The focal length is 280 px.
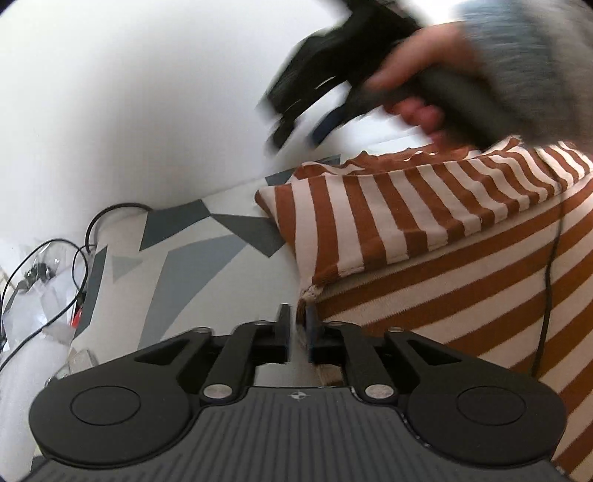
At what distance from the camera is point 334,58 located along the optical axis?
0.487ft

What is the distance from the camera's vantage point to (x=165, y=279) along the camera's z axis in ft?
0.83

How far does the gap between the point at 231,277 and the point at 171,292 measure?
62 millimetres

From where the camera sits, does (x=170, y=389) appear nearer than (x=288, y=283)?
Yes

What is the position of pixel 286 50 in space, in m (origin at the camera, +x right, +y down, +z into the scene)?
(-0.013, -0.244, 0.285)

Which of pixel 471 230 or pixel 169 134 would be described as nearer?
pixel 471 230

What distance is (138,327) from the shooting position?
21.0 cm

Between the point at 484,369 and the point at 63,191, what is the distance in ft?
1.62

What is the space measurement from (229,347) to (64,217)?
0.44 meters

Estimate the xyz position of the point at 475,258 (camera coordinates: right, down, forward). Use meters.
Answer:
(0.132, 0.010, 0.174)

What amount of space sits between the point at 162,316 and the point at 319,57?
0.23m

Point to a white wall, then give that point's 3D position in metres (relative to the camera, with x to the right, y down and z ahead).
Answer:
(148, 92), at (-0.188, -0.193, 0.276)

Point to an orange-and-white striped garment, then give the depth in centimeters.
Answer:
(426, 236), 18.7 centimeters

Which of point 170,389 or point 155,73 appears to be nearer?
point 170,389

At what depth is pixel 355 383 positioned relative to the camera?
6.4cm

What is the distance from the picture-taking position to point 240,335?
9.1cm

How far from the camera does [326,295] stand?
178mm

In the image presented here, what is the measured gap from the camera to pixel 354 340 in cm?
8.8

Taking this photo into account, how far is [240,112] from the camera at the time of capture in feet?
1.05

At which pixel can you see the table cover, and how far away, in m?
(192,260), 0.261 m
